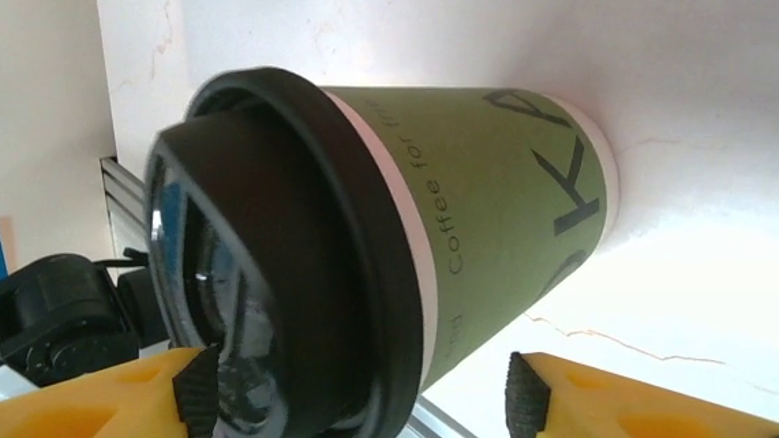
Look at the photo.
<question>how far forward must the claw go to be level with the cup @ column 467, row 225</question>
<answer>0.8 inches from the fingertips.</answer>
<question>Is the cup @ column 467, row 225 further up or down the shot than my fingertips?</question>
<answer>In the shot, the cup @ column 467, row 225 appears further up.</answer>
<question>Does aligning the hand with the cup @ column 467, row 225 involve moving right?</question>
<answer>Yes</answer>
